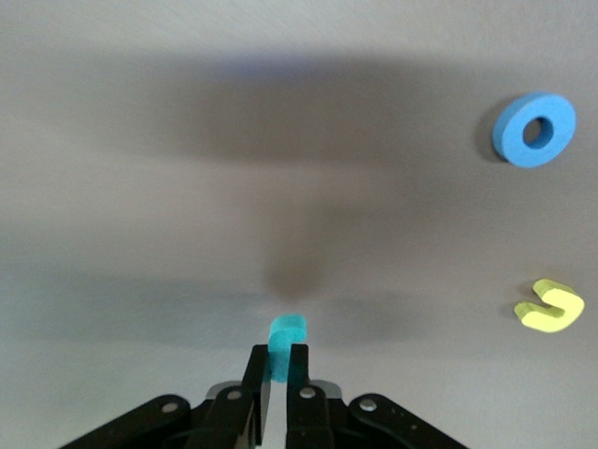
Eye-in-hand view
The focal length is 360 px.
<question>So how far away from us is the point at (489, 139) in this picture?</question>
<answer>Estimated at 13.1 cm.</answer>
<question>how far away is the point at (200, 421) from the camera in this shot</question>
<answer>11.0 cm from the camera.</answer>
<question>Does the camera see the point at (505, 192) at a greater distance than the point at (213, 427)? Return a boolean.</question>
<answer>True</answer>
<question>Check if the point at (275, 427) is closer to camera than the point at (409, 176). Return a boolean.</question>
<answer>False</answer>
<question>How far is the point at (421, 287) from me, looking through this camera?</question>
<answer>I'd say 16.3 cm.</answer>
